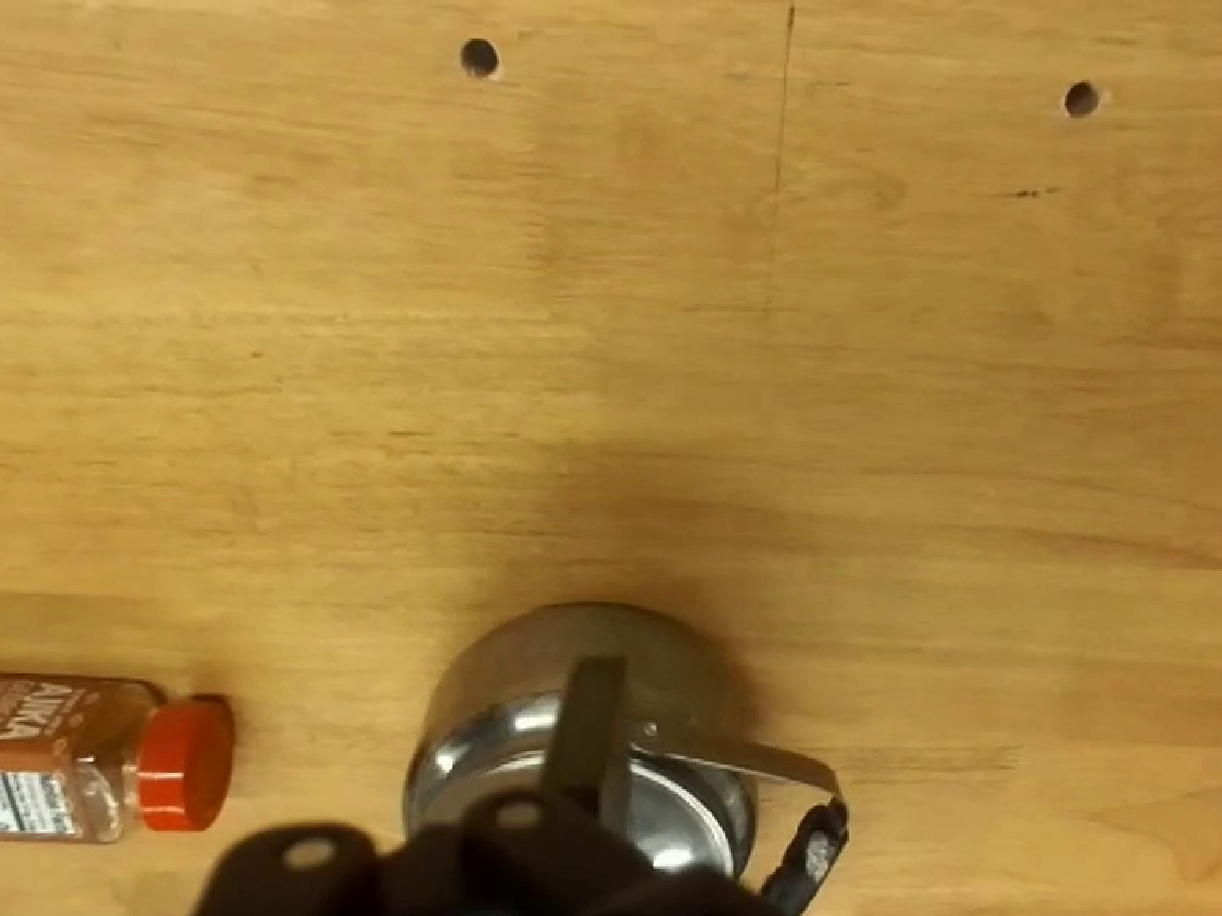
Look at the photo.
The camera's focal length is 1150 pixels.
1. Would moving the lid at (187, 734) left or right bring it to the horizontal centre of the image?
right
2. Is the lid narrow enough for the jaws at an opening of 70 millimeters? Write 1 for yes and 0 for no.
1
